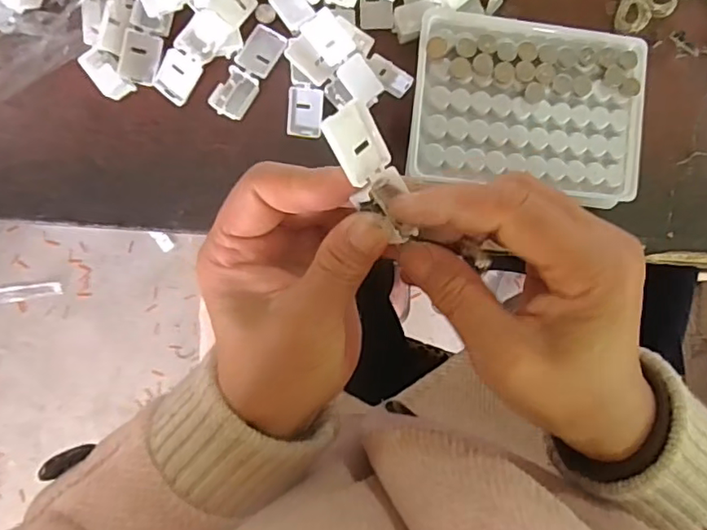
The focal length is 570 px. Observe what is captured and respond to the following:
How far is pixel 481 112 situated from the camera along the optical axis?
1.000 ft

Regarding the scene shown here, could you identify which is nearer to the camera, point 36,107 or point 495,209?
point 495,209

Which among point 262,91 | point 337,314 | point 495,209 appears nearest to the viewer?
point 495,209

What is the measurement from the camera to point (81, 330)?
1074mm

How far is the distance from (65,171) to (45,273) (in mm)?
812

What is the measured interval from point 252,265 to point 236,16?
15.9 cm

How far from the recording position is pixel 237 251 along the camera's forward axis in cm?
23.4

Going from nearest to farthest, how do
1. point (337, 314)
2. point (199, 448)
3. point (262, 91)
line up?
point (337, 314) < point (199, 448) < point (262, 91)

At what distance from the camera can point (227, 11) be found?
0.312 metres

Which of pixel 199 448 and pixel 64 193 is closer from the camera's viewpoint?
pixel 199 448

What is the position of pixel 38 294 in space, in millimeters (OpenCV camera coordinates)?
(-528, 44, 1072)

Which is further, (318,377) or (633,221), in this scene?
(633,221)

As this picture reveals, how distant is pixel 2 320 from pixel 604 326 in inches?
43.93

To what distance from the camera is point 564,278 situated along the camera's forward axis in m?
0.191

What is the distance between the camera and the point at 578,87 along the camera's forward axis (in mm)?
301

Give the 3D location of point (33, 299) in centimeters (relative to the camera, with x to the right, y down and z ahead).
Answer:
(-53.7, 5.2, 107.4)

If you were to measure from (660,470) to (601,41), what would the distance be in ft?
0.743

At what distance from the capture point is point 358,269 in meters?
0.219

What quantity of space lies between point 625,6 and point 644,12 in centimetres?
1.3

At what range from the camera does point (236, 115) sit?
1.096ft

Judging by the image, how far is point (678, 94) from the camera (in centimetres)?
33.2

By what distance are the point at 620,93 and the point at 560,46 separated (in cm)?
4.4

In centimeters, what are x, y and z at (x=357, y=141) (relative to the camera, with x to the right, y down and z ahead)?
(0.2, -4.5, 20.5)
